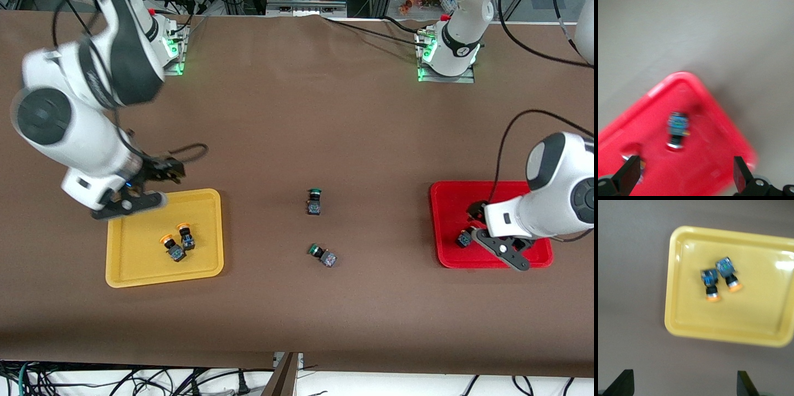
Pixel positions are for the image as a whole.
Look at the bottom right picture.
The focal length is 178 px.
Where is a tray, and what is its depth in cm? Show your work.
Pixel: (761, 314)
Edge pixels: (730, 342), (743, 233)
Span in pixels = √((743 − 730)² + (342 − 233)²) = 110 px
Actual span ≈ 26.8 cm
Distance from the camera = focal length × actual span / span in pixels = 178 × 26.8 / 110 = 43.4 cm
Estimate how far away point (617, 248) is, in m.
0.442
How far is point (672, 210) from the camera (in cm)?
41.8
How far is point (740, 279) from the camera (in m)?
0.452
